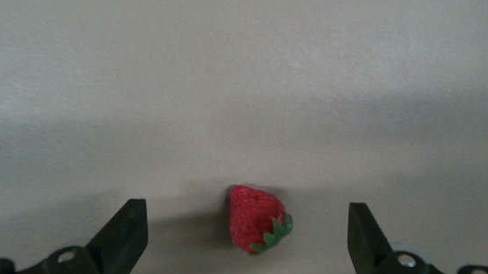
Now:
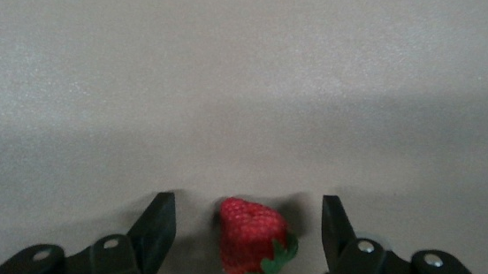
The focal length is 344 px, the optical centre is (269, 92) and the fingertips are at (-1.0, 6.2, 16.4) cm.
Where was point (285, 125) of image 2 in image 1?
[294, 119]
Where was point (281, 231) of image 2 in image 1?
[280, 212]
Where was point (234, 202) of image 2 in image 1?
[242, 189]
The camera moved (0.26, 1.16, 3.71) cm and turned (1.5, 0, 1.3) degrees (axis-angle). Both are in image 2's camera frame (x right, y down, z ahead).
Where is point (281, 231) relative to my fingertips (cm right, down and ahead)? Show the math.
Match in image 1: (280, 212)
Lens distortion: small
Corrected for the turn = (280, 212) rotated by (-1.5, 0, -1.3) degrees = (283, 222)
Shift in y = 222 - 231 = -9 px, too small to triangulate
Estimated depth ~ 13.5 cm
Right of the camera = (x - centre x) * depth / focal length = (281 - 269) * 13.5 / 344 = 0.5 cm
Down from the camera = (y - centre y) * depth / focal length = (231 - 92) * 13.5 / 344 = 5.5 cm
Offset = (right, down, depth) - fingertips = (0.5, 5.5, 13.5) - (-1.0, 6.2, 16.4) = (1.5, -0.7, -2.9) cm
Is that point where the fingertips would close? maybe
